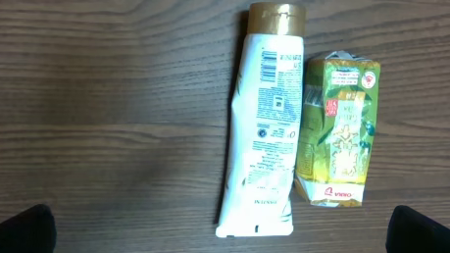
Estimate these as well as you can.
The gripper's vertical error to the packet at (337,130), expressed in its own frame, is 5.6 cm down.
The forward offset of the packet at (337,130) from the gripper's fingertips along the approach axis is 15.5 cm.
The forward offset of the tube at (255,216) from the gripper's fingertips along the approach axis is 14.5 cm.
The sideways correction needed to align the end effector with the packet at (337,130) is 10.0 cm to the right.
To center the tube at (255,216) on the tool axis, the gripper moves 3.6 cm to the right and 13.9 cm down.
